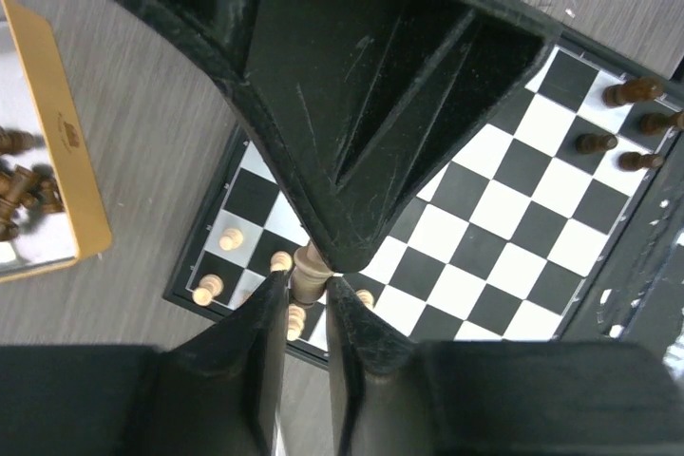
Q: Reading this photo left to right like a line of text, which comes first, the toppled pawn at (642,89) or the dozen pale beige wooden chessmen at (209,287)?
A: the dozen pale beige wooden chessmen
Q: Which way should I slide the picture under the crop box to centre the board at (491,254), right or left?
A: left
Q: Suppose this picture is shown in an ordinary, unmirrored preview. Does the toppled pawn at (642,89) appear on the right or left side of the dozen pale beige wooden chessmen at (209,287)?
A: right
